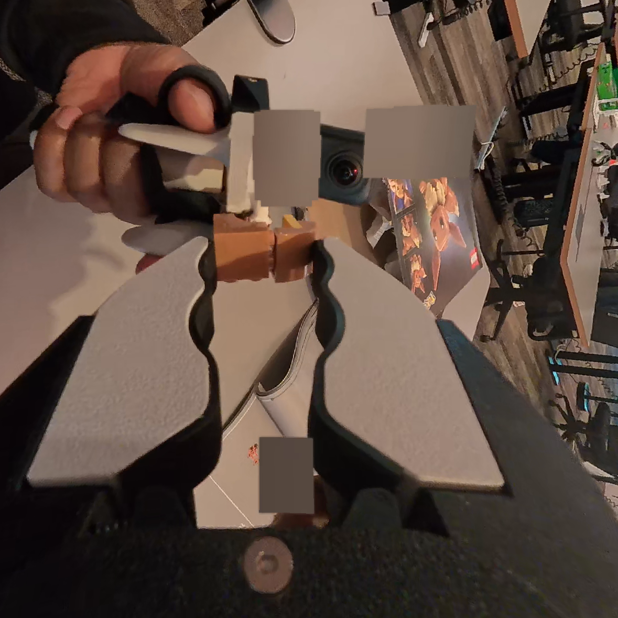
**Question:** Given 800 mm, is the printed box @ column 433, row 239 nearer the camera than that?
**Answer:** Yep.

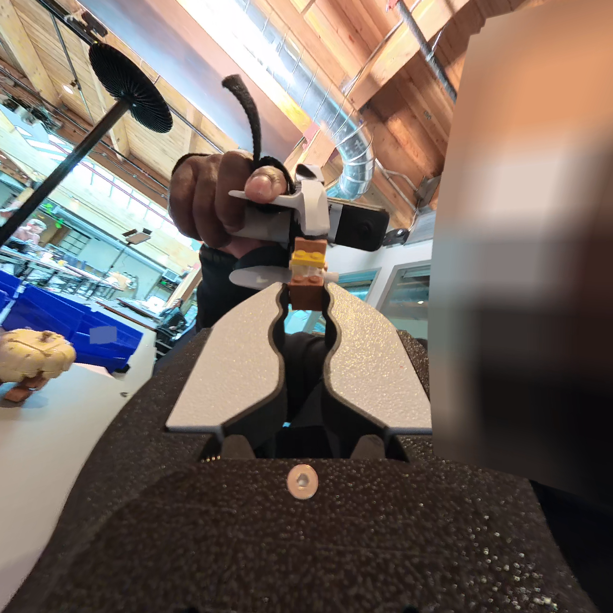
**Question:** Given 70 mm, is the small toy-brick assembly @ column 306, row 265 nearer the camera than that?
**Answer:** Nope.

